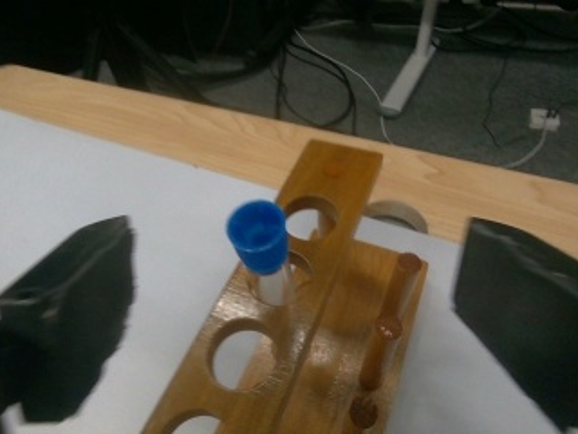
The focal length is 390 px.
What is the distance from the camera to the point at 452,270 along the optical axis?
235mm

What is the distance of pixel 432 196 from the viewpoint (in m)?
0.299

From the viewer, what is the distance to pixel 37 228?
27.7 cm

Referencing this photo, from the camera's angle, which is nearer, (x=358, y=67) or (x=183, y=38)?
(x=183, y=38)

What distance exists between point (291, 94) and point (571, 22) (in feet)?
3.669

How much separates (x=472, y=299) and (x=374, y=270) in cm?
13.4

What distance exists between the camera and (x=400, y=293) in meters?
0.153

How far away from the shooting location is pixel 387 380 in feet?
0.602

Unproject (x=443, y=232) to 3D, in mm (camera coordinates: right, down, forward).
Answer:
(105, 10, 278)

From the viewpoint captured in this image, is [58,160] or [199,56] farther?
[199,56]

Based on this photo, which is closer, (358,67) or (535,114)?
(535,114)

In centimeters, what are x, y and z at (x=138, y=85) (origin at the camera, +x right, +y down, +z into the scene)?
(-59.1, -51.4, 148.6)

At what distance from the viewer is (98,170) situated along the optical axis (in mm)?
315

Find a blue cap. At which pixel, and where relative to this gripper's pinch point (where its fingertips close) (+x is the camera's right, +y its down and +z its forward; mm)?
(261,246), offset (-6, 1, -12)

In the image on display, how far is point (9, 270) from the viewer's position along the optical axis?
0.255 metres

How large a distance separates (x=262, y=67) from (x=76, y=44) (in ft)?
2.321

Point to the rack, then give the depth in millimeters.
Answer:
(306, 299), 135 millimeters

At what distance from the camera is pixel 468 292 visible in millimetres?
88
